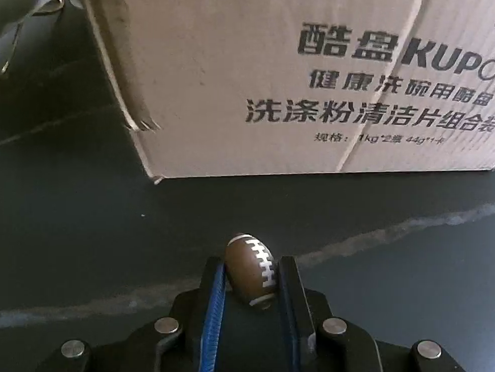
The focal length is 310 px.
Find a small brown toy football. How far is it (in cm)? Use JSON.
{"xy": [248, 260], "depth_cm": 11.6}
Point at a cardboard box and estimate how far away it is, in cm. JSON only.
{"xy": [292, 6], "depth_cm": 7.8}
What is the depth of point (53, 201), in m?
0.157
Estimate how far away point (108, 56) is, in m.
0.090
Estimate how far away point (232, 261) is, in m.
0.119
